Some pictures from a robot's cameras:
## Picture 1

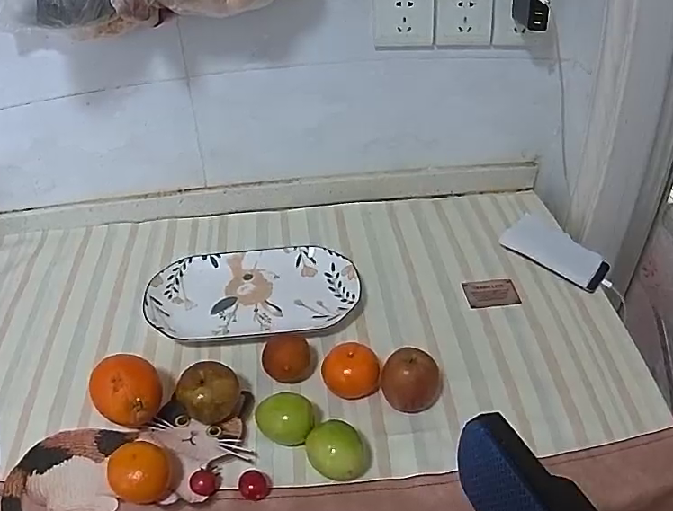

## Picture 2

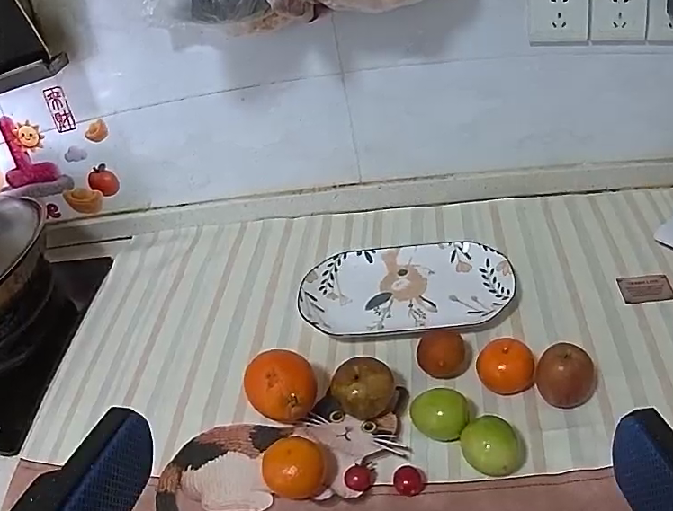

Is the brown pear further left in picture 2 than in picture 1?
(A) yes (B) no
(B) no
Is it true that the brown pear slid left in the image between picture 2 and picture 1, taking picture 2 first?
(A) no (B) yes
(B) yes
